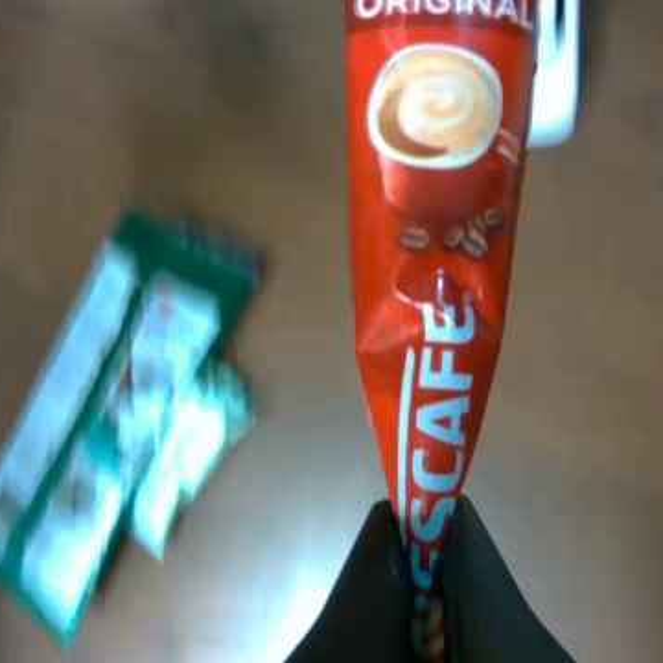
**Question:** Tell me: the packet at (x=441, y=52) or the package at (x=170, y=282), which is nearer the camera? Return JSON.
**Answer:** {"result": "packet"}

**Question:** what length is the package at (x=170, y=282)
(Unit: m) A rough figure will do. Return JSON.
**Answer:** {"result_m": 0.31}

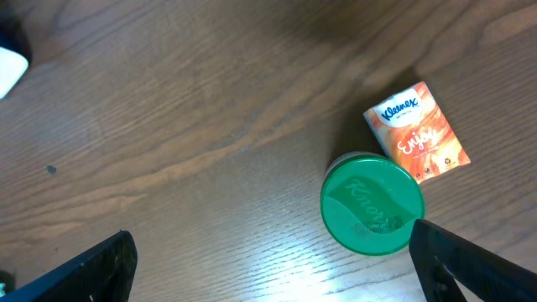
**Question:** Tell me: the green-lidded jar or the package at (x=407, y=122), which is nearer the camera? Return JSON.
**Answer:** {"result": "green-lidded jar"}

